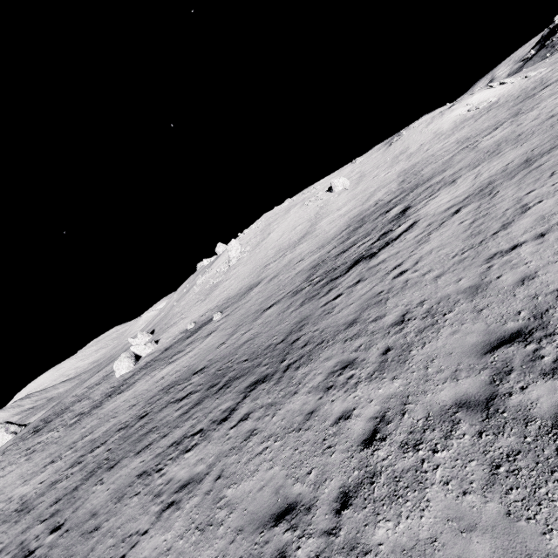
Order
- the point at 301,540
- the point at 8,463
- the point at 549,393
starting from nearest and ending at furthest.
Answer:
1. the point at 549,393
2. the point at 301,540
3. the point at 8,463

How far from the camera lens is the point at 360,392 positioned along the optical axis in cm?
716

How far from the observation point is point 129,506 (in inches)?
355

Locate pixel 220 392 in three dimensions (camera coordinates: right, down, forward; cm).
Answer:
(-266, 515, 1263)

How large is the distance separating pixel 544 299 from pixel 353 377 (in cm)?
477

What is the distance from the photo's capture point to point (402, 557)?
384 centimetres

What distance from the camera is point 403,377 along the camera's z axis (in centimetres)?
675

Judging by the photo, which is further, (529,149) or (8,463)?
(8,463)

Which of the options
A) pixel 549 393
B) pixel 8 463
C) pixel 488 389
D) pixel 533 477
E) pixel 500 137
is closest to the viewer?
pixel 533 477

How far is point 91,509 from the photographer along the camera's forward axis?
10430mm

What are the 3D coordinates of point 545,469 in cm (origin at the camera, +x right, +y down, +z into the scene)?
(358, 256, 375)

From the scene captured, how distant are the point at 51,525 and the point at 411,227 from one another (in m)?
22.3

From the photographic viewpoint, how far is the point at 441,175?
2378 centimetres

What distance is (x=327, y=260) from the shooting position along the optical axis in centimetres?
2267

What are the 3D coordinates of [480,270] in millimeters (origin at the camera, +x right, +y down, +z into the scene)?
(6262, -257, 8656)

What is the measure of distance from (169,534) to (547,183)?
17259 mm

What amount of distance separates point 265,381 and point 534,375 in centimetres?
814

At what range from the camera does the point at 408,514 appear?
167 inches

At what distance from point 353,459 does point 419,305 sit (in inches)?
210

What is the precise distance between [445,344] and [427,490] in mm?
3481

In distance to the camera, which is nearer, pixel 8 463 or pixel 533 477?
pixel 533 477

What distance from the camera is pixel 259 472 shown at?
6883 millimetres

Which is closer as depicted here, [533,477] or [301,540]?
[533,477]
